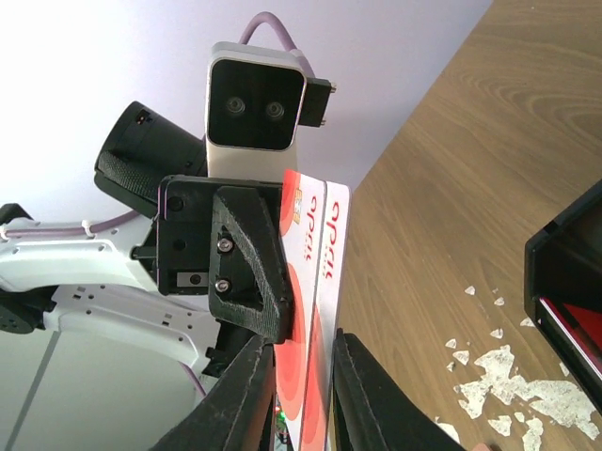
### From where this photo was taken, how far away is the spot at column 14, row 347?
~0.918 metres

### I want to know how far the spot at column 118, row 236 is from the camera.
~0.326 metres

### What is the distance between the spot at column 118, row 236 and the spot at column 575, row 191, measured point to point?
~0.387 metres

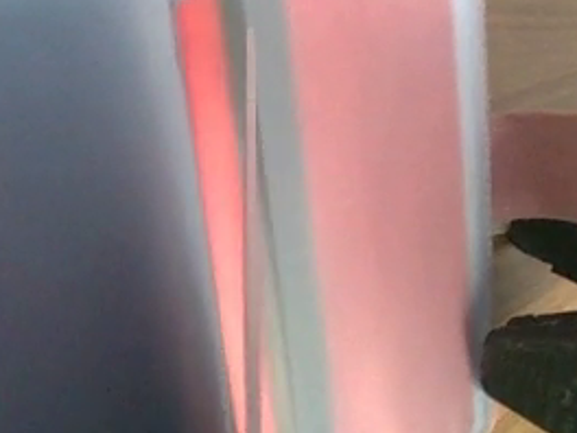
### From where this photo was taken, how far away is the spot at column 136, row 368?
~0.096 metres

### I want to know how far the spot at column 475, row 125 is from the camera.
~0.158 metres

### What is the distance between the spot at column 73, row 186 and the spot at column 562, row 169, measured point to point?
~0.102 metres

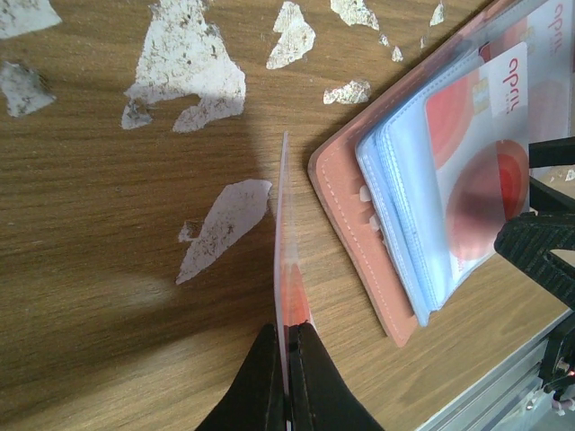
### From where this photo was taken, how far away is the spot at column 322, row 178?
~0.110 metres

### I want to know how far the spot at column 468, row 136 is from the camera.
~0.131 metres

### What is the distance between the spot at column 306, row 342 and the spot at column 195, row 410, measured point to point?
~0.057 metres

